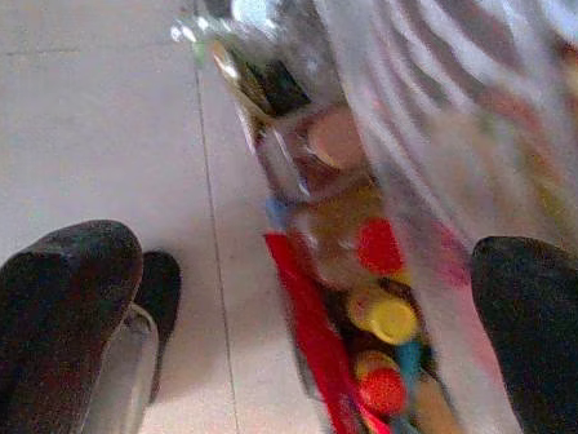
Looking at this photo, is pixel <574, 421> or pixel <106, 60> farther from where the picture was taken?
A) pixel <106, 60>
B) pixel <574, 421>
A)
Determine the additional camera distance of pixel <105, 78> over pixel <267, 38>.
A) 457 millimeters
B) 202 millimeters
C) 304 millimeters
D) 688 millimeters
B)
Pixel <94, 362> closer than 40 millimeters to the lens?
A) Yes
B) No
B)
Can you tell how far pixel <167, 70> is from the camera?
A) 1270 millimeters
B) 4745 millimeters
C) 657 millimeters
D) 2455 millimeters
C)
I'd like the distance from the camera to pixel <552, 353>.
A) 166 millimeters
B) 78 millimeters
B)
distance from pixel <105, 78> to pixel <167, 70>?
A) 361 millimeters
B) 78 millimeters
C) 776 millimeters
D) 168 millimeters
B)
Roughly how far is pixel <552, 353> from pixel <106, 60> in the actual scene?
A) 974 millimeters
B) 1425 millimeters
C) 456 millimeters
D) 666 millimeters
D)
